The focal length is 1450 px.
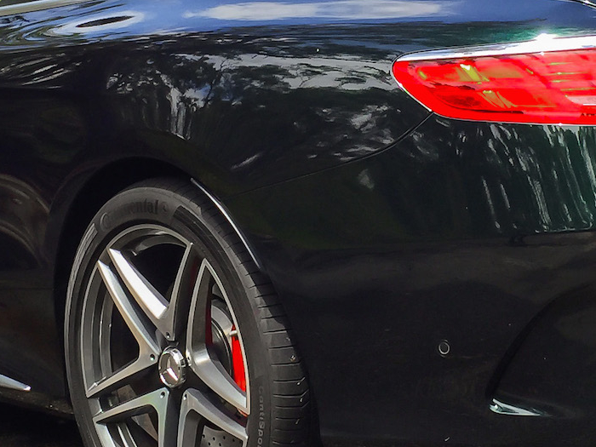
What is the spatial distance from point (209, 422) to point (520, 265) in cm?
81

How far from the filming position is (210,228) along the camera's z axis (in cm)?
273

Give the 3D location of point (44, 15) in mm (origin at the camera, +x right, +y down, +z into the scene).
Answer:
(-568, -466, 3263)

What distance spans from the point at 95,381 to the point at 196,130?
697 millimetres

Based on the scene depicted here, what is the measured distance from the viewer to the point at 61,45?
311 cm

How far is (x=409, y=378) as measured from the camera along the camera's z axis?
2.48 metres

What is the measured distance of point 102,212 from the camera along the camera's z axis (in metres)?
3.01

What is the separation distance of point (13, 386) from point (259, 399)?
3.04ft

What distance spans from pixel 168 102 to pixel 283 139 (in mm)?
321

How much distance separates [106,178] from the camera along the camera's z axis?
120 inches

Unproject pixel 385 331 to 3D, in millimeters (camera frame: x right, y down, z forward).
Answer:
(150, 185, 2482)

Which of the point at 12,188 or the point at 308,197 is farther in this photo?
the point at 12,188

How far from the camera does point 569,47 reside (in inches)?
90.6

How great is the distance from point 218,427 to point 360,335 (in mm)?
455

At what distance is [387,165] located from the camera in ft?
7.95

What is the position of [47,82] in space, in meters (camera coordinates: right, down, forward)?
(-0.53, -0.30, 3.10)

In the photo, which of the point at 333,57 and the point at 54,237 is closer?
the point at 333,57

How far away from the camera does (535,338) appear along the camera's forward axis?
2.34 m

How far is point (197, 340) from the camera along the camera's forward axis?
2871mm

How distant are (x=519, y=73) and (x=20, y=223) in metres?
1.34

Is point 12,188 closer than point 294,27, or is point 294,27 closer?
point 294,27
